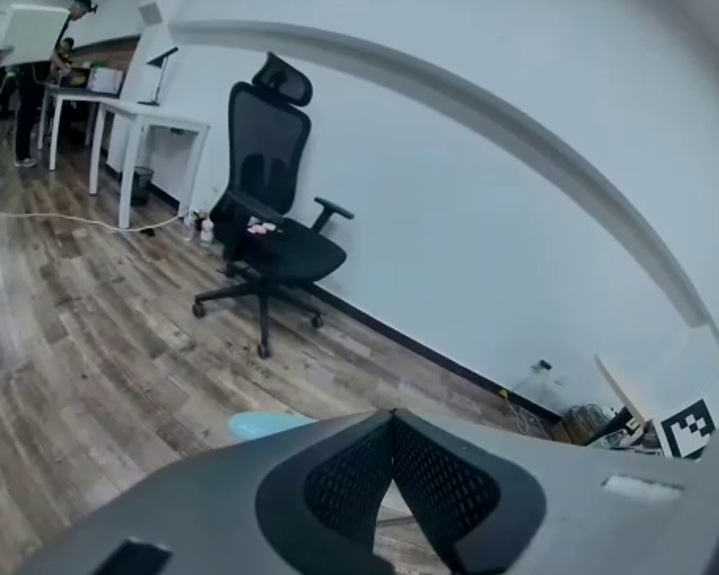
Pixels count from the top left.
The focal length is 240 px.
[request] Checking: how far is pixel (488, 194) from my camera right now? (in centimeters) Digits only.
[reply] 110.0
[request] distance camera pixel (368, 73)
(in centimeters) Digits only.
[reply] 105.2
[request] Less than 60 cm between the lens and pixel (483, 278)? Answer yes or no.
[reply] no
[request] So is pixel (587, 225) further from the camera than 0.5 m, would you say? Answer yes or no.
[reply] yes
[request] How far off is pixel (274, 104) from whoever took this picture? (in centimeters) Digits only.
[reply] 93.8
